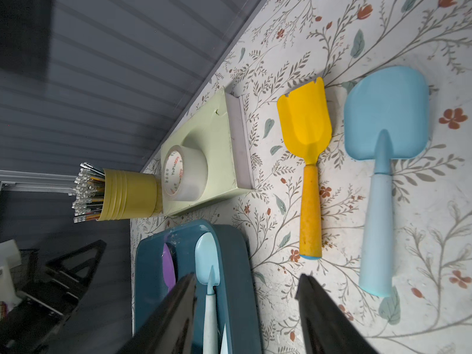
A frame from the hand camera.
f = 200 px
The lateral and vertical move bringing the gripper in line with the yellow shovel at <302, 107> is 2.7 in to the right and 1.7 in up.
The separation between the fingertips and the light blue shovel at <386, 107> measures 8.1 in.
In the gripper's forward direction, the gap from the tips to the yellow shovel at <302, 107> measures 8.3 in.
